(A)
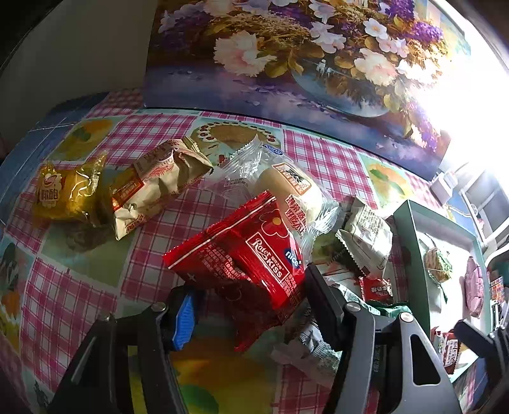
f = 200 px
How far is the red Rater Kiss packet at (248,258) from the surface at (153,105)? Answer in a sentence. The red Rater Kiss packet at (248,258) and the surface at (153,105) are 30.2cm apart.
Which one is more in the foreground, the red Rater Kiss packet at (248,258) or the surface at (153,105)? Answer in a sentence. Between the surface at (153,105) and the red Rater Kiss packet at (248,258), the nearer to the camera turns out to be the red Rater Kiss packet at (248,258).
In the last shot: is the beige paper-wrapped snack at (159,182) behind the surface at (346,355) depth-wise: yes
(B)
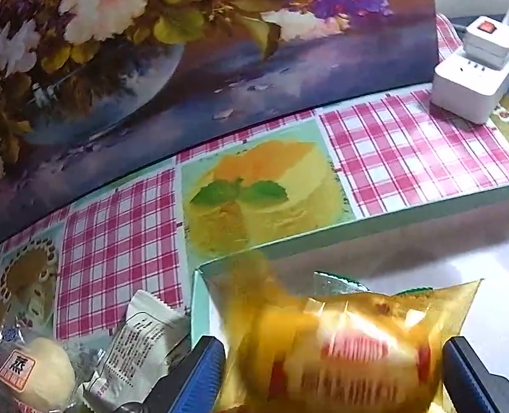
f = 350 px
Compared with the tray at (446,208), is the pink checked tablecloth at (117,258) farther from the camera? yes
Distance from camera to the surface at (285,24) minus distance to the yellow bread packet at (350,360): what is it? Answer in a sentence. Along the viewing axis, the surface at (285,24) lies beyond the yellow bread packet at (350,360) by 14.3cm.
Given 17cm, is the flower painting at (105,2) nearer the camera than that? no
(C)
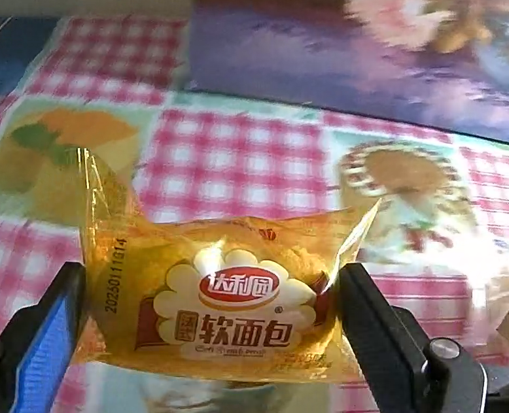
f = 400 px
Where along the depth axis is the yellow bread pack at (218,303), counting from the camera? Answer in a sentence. Looking through the camera, the yellow bread pack at (218,303) is about 10.1cm away.
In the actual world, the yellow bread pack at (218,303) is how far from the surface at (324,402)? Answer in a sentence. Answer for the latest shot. The actual distance between the yellow bread pack at (218,303) and the surface at (324,402) is close to 12.4cm.
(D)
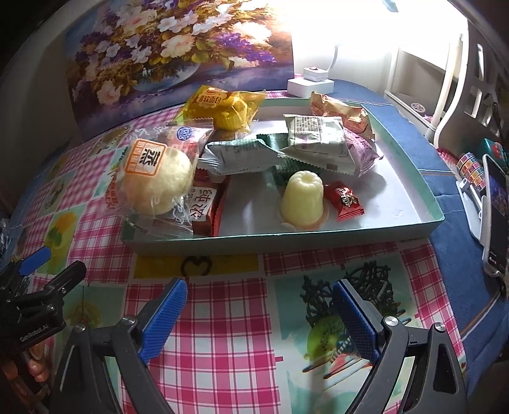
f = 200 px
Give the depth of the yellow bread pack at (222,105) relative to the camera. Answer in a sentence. In camera coordinates, the yellow bread pack at (222,105) has a depth of 18.4cm.
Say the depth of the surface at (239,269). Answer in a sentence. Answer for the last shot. Looking through the camera, the surface at (239,269) is about 14.8cm away.
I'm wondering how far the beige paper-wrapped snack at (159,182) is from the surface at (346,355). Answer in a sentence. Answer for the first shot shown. The surface at (346,355) and the beige paper-wrapped snack at (159,182) sit about 15.0cm from each other.
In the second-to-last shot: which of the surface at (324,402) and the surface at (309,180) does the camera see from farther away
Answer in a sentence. Comparing the surface at (309,180) and the surface at (324,402), the more distant object is the surface at (309,180).
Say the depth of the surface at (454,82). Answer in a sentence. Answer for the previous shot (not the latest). Relative to the camera, the surface at (454,82) sits at a depth of 29.6cm.
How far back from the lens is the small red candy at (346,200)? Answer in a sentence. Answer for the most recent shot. The camera's distance to the small red candy at (346,200) comes out to 15.5cm.
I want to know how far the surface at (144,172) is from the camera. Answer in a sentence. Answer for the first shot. The z-distance from the camera to the surface at (144,172) is 12.7cm.
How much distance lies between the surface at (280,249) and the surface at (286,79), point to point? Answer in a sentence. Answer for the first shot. Taking depth into account, the surface at (280,249) and the surface at (286,79) are 24.7cm apart.
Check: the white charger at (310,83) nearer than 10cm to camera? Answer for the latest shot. no
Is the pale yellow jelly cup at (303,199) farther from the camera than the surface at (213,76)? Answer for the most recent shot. no
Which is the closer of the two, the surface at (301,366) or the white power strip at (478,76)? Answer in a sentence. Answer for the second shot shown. Between the surface at (301,366) and the white power strip at (478,76), the one more in the foreground is the surface at (301,366).
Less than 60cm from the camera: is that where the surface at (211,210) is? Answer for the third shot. yes
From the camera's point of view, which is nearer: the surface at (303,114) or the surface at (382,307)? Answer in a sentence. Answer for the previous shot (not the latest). Between the surface at (382,307) and the surface at (303,114), the nearer to the camera turns out to be the surface at (382,307).
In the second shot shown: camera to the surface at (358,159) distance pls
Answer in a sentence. The camera is separated from the surface at (358,159) by 23.5cm.
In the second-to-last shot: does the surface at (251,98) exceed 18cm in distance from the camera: yes
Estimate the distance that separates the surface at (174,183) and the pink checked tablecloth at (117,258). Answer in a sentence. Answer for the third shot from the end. The vector from the surface at (174,183) to the pink checked tablecloth at (117,258) has a length of 7.3cm.
